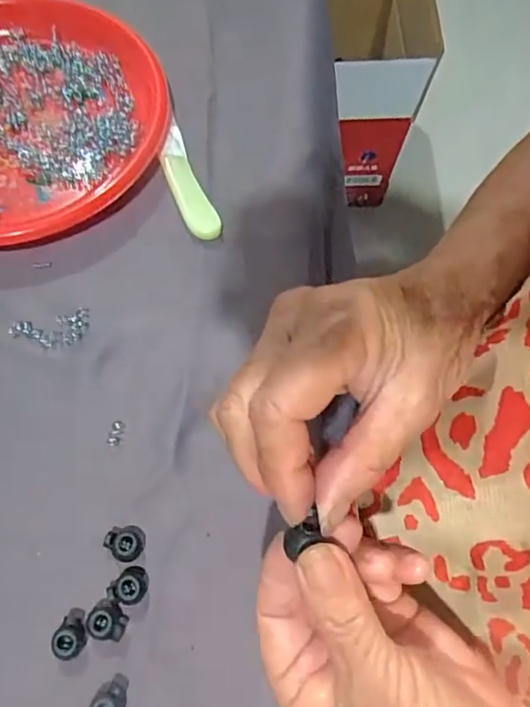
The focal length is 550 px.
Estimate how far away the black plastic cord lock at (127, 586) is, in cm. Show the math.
Edge pixels: (144, 568), (117, 602)
Real span ≈ 2.2 cm
Apparent span = √((144 - 117)² + (602 - 568)²) = 43 px
Depth = focal length × real span / apparent span = 550 × 2.2 / 43 = 28.1 cm
